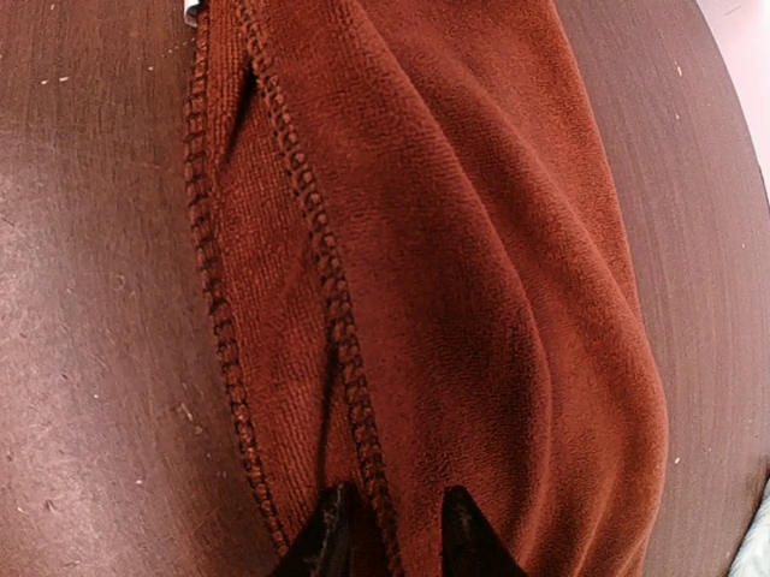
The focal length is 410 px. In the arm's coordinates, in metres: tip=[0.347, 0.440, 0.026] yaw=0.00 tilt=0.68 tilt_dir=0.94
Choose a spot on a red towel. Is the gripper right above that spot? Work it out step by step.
Red towel: at (481, 301)
Where the gripper would land: (394, 502)
Offset right in the image ≈ 0.021 m
Offset up in the image ≈ 0.051 m
Image right, in the arm's axes = (cos(yaw), sin(yaw)) = (cos(0.00), sin(0.00)) = (1.000, 0.000)
Image up, in the arm's axes = (-sin(yaw), cos(yaw)) = (0.000, 1.000)
Move = offset right × image right + offset up × image up = 0.021 × (1.000, 0.000) + 0.051 × (0.000, 1.000) = (0.021, 0.051) m
New position = tip + move = (0.347, 0.440) + (0.021, 0.051) = (0.368, 0.491) m
Length of the move = √(0.021² + 0.051²) = 0.055 m
Lined up (within 0.02 m)? 0.055 ≥ 0.02, so no
